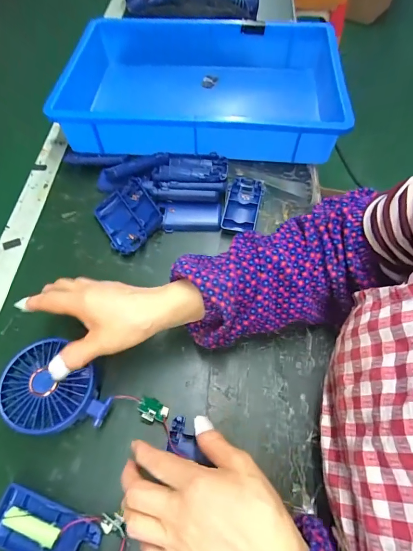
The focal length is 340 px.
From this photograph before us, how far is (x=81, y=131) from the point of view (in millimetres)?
494

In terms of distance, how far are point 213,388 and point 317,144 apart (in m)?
0.36

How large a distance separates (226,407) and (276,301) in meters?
0.12

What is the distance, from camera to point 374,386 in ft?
0.76

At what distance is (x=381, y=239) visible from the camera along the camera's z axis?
293mm

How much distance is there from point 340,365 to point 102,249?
321 mm

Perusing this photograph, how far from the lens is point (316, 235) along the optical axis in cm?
33.2

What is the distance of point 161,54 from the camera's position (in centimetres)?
63.5

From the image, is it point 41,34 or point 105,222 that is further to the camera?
point 41,34

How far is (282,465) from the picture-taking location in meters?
0.32

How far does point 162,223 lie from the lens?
18.16 inches

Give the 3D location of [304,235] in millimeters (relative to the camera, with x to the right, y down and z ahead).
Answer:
(96, -39, 331)

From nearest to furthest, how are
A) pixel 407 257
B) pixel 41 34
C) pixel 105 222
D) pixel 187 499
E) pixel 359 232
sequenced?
pixel 187 499 → pixel 407 257 → pixel 359 232 → pixel 105 222 → pixel 41 34

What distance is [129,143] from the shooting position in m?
0.51

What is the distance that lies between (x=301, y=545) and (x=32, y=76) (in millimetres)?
1378

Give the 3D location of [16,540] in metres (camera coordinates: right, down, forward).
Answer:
(-0.162, 0.225, 0.287)

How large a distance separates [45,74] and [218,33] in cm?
77.3

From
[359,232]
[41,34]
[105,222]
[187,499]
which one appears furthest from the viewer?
[41,34]

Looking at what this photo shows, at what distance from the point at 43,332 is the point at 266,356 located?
0.843ft

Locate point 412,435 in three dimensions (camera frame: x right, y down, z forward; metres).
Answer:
(0.119, 0.092, 0.195)

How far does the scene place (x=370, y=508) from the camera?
0.697ft

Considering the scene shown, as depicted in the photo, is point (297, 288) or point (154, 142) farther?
point (154, 142)

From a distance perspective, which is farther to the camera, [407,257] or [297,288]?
[297,288]
